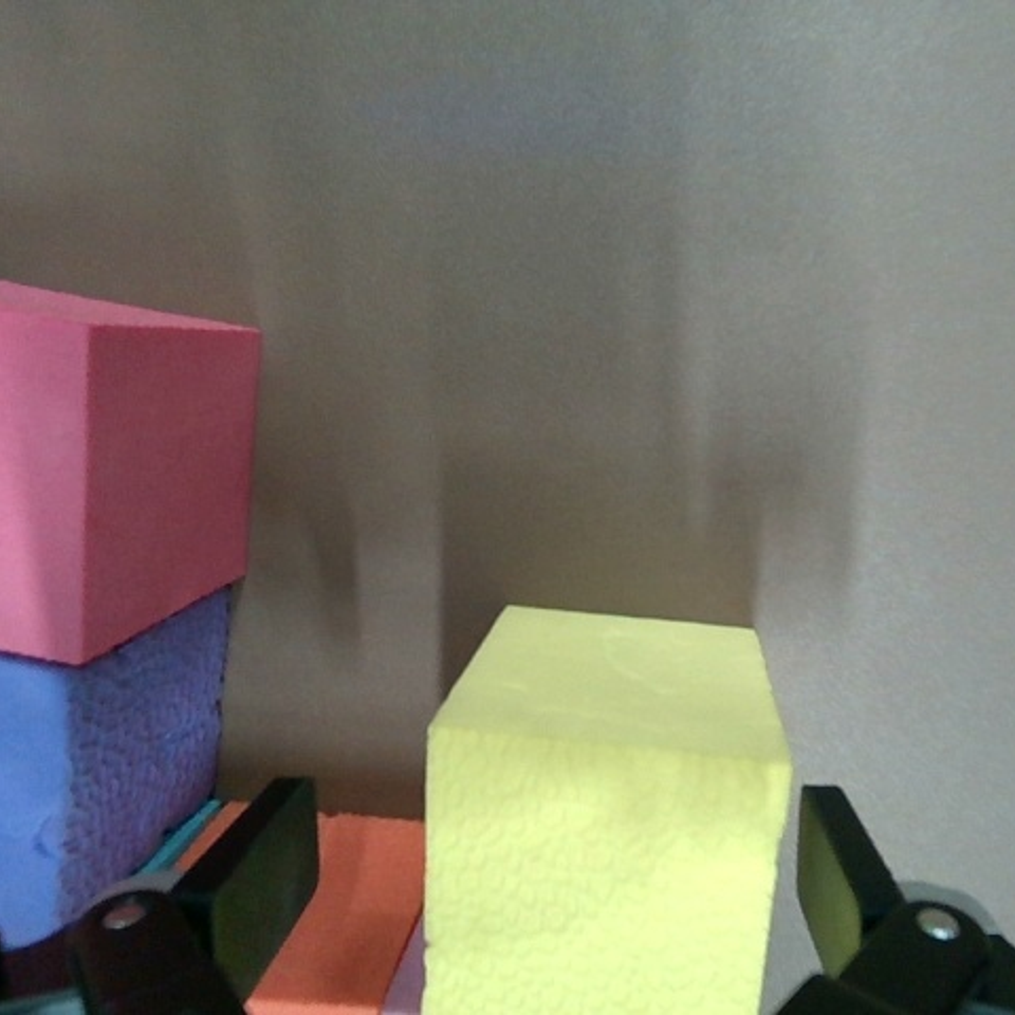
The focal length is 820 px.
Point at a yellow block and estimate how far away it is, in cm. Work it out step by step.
Location: (607, 751)
Edge pixels: (429, 810), (786, 816)
Size in pixels = sqrt((786 - 429)**2 + (816 - 810)**2) = 357 px
Real size ~ 5.7 cm
Distance = focal length * real size / size in pixels = 820 * 5.7 / 357 = 13.1 cm
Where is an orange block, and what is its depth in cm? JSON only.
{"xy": [339, 956], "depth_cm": 16.5}
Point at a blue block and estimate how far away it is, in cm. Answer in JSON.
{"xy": [62, 766], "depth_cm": 14.7}
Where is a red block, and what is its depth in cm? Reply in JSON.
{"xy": [89, 421], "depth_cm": 13.5}
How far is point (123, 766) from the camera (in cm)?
16.5
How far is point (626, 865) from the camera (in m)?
0.132
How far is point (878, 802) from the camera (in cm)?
20.1
